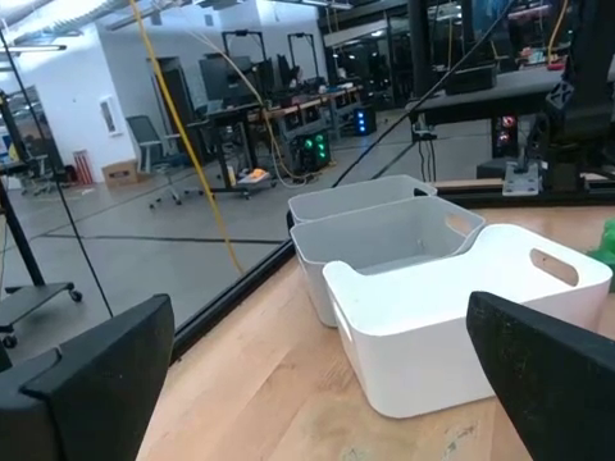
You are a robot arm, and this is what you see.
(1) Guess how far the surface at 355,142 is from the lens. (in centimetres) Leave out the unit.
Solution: 508.1
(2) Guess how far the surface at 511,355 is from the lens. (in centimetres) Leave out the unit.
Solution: 9.2
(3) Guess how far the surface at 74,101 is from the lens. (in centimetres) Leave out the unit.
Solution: 522.4
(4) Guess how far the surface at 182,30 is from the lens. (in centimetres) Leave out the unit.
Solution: 474.4
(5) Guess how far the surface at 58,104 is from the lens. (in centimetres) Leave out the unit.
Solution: 523.2
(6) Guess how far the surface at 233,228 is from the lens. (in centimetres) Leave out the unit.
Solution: 348.7
